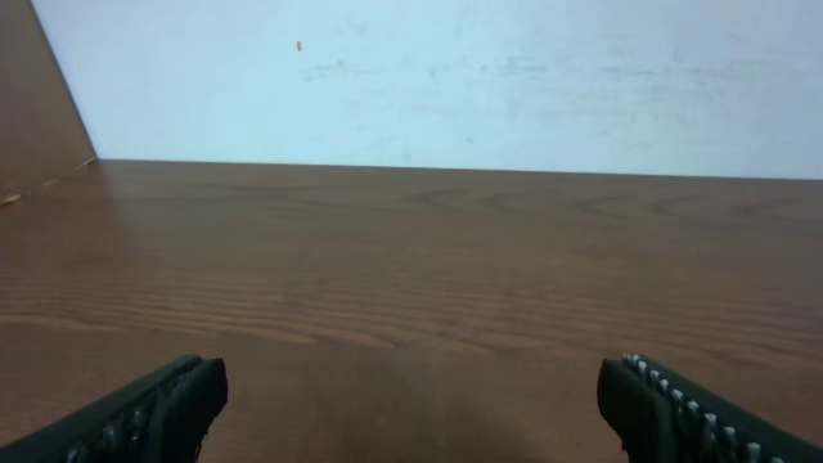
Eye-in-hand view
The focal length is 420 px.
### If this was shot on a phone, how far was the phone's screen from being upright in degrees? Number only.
32

